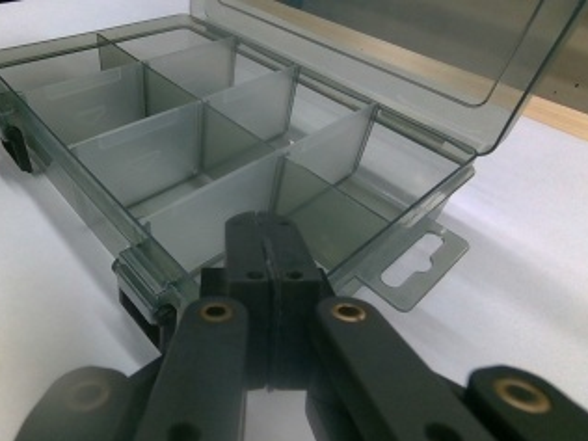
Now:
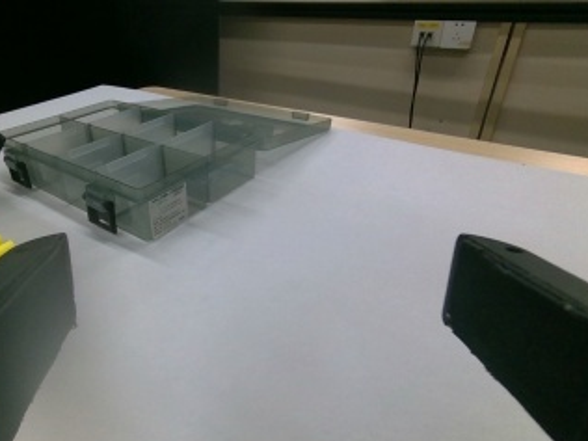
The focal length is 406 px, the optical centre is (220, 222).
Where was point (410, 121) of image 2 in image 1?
[533, 79]
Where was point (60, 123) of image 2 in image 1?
[97, 47]
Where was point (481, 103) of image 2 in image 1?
out of view
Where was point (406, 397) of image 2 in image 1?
out of view
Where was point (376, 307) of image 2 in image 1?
out of view
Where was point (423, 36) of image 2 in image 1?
out of view
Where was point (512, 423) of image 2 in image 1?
out of view
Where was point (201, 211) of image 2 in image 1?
hidden
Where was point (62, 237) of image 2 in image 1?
on the gripper
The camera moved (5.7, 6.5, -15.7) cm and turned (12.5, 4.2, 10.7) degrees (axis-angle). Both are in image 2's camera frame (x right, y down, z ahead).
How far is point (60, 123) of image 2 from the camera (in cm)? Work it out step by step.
Same point in image 1: (97, 47)
Lens distortion: small
With the camera's turn undone = (97, 47) rotated by (-12.5, -4.2, -10.7) degrees = (51, 168)
Shift in y = 168 - 123 = 45 px
Pixels from centre = 168 - 222 = -54 px
Depth = (focal length * move down - pixels from centre * move ahead) / shift = (406 * 6.5 - (-54) * (-15.7)) / 45 = (2639 - 847.8) / 45 = 1791.2 / 45 = 39.8 cm
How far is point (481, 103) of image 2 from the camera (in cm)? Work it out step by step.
Same point in image 1: out of view, so can't triangulate
Estimated depth: about 126.8 cm
